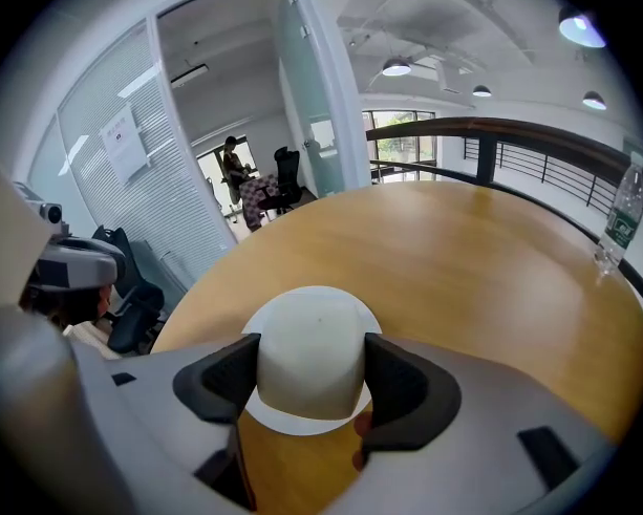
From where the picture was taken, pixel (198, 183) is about 76.9 cm away.
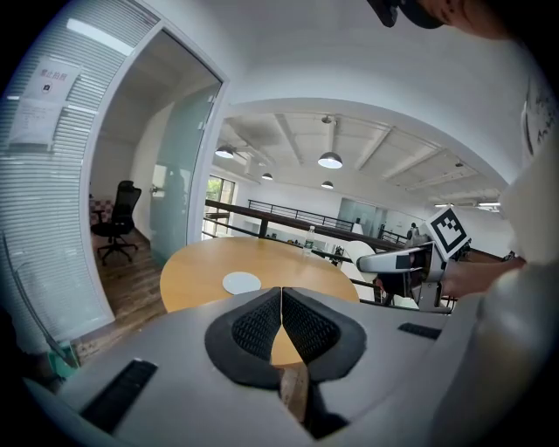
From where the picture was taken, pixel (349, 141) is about 388.3 cm away.
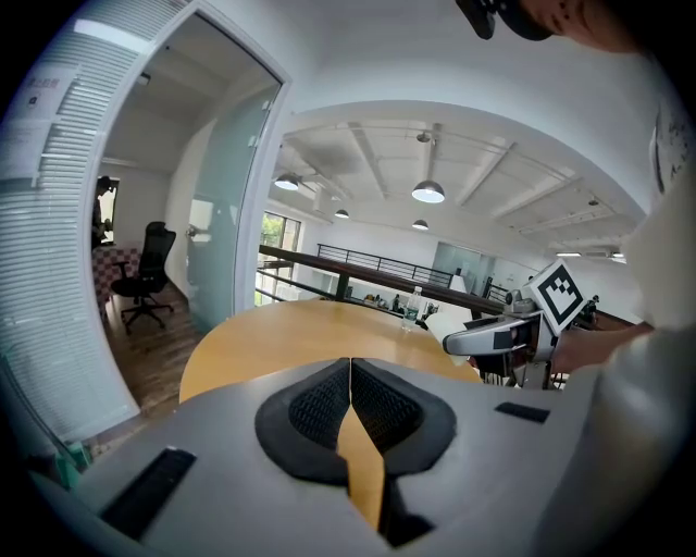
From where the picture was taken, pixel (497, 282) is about 542.3 cm away.
